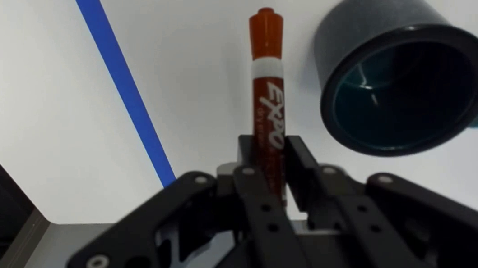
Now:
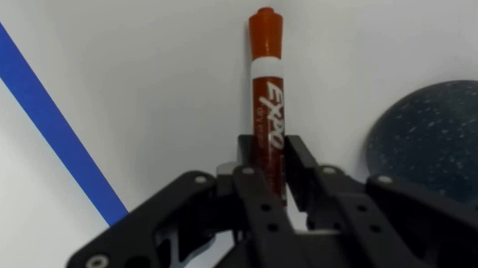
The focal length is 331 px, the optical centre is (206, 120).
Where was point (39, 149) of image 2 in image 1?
[65, 4]
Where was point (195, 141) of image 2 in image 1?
[185, 13]
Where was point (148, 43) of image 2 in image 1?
out of view
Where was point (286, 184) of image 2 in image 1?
on the gripper
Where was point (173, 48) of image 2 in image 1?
out of view
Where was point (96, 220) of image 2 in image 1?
[102, 75]
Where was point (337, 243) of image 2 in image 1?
on the gripper
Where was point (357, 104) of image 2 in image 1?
out of view
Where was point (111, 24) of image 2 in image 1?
out of view
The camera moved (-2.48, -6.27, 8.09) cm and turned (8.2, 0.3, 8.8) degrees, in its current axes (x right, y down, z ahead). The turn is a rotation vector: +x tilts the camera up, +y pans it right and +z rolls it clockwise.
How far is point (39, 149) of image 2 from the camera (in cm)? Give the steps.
In image 1: (65, 4)
Lens distortion: small
Corrected for the turn = (65, 4) rotated by (-8.2, -0.3, -8.8) degrees = (56, 77)
Parallax in y = 77 − 149 = -72 px
Pixels from centre = 77 − 120 = -43 px
Depth = (focal length × move down − pixels from centre × move ahead) ÷ parallax = (331 × (-6.27) − (-43) × 8.09) ÷ (-72) = (-2075.37 − (-347.87)) ÷ (-72) = -1727.5 ÷ (-72) = 24.0 cm
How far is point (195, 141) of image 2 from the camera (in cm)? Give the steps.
In image 1: (185, 13)
Lens distortion: small
Corrected for the turn = (185, 13) rotated by (-8.2, -0.3, -8.8) degrees = (172, 68)
Parallax in y = 68 − 141 = -73 px
Pixels from centre = 68 − 120 = -52 px
Depth = (focal length × move down − pixels from centre × move ahead) ÷ parallax = (331 × (-6.27) − (-52) × 8.09) ÷ (-73) = (-2075.37 − (-420.68)) ÷ (-73) = -1654.69 ÷ (-73) = 22.7 cm
